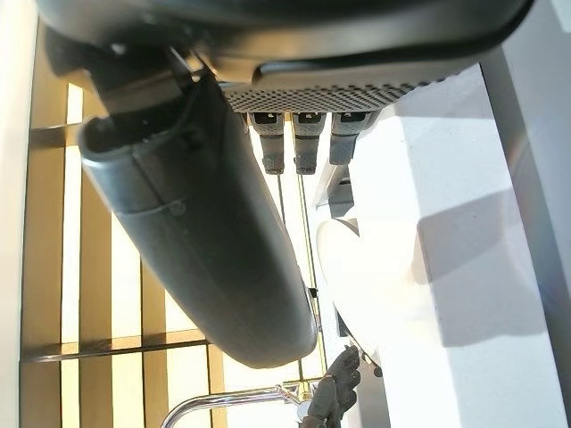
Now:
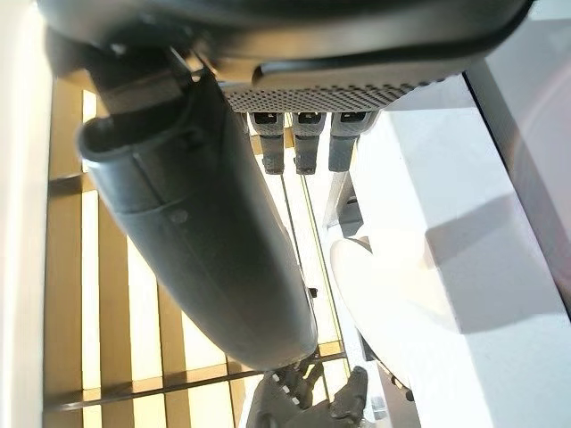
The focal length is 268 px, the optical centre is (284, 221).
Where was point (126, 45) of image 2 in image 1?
on the gripper
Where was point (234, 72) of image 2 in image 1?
on the gripper
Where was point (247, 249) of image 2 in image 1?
on the gripper
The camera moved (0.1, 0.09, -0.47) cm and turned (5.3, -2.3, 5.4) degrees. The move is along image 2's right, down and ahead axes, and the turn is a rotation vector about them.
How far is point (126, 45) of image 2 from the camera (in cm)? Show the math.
Same point in image 1: it moves with the camera, so can't triangulate
Depth by eye ≈ 4.6 cm
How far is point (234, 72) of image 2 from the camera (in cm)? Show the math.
Same point in image 1: it moves with the camera, so can't triangulate
Depth by eye ≈ 5.3 cm
